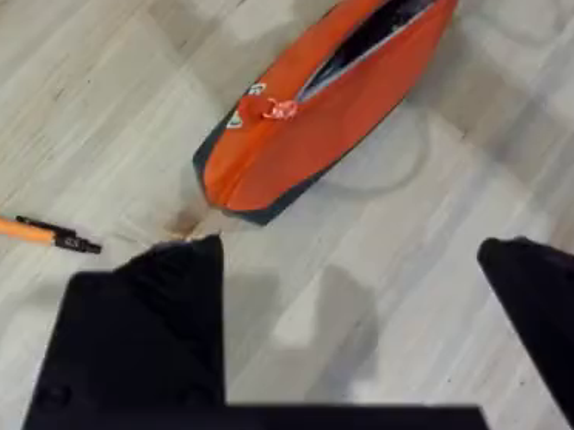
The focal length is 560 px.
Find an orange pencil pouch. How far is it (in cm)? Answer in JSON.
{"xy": [330, 88], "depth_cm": 34.6}
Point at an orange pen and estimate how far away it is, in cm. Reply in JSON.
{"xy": [0, 224], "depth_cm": 39.6}
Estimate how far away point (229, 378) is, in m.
0.399
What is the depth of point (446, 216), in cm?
44.2
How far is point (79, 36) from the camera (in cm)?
43.9
